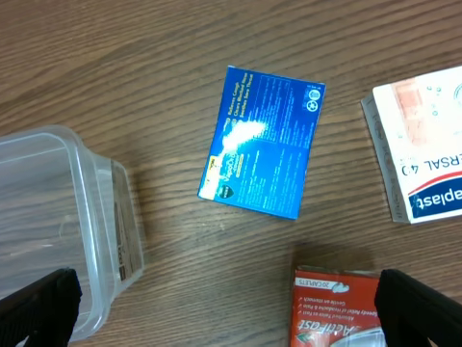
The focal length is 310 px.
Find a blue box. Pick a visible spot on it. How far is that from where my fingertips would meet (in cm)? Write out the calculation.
Where the fingertips would meet: pixel (222, 287), depth ≈ 9.5 cm
Blue box: pixel (269, 106), depth ≈ 25.3 cm
Ahead = object depth - fingertip depth = 25.3 - 9.5 = 15.8 cm
Right of the fingertips ≈ 3.8 cm
Down from the fingertips ≈ -8.8 cm
Distance = √(ahead² + right² + down²) = √(15.8² + 3.8² + (-8.8)²) = 18.5 cm
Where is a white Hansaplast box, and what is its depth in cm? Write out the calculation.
Location: (449, 177)
Edge pixels: (422, 75), (459, 214)
Apparent size = √((459 - 422)² + (214 - 75)²) = 144 px
Real size ≈ 10.6 cm
Depth = focal length · real size / apparent size = 310 · 10.6 / 144 = 22.8 cm
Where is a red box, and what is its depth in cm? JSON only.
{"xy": [336, 322], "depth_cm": 23.0}
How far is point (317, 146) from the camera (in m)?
0.275
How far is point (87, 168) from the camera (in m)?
0.196
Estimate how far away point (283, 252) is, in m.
0.271
